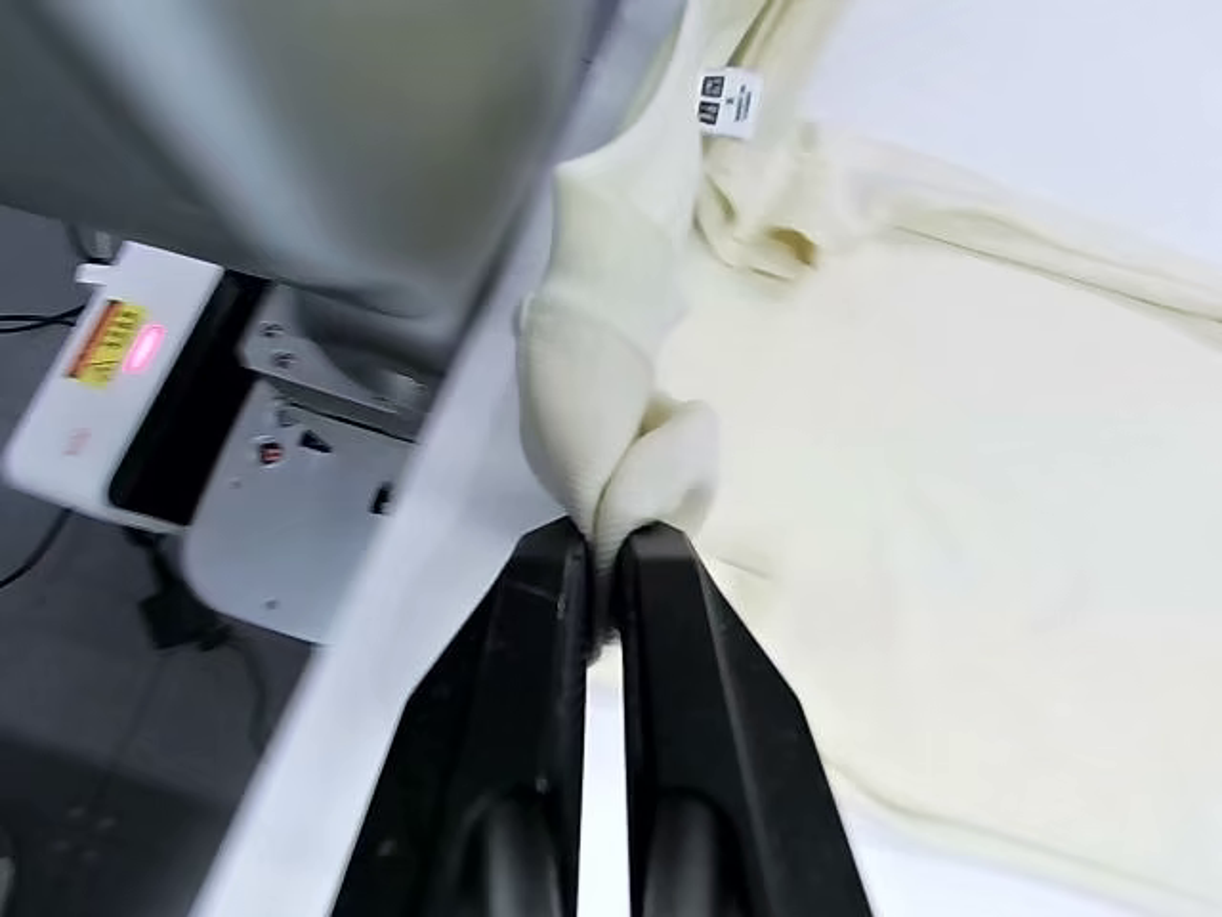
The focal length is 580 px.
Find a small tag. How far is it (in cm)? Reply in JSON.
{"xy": [726, 92], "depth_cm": 22.7}
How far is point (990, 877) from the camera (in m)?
0.19
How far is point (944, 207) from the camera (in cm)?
24.5
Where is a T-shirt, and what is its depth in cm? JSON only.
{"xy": [629, 449], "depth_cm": 9.1}
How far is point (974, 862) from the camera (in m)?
0.20
